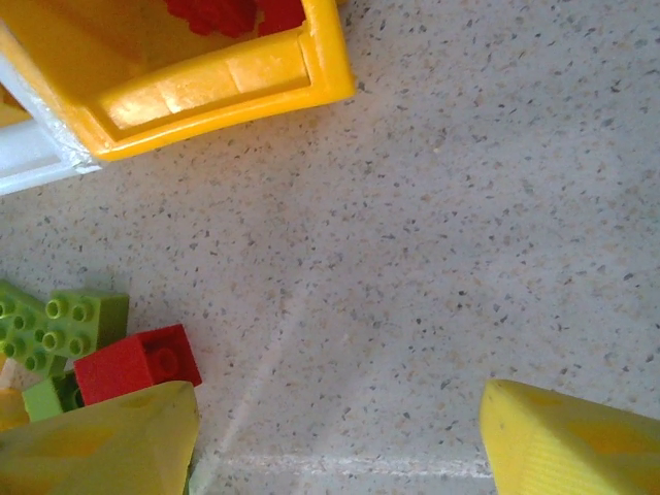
Query: Could you tell me the side and height adjustment to line the gripper up with the white bin at (26, 166)? Report lengths in mm.
Result: 145 mm left and 25 mm up
Query: How deep is the white bin at (26, 166) relative to the fingertips, in the gripper's pointing direction? Report lengths in mm.
Result: Around 116 mm
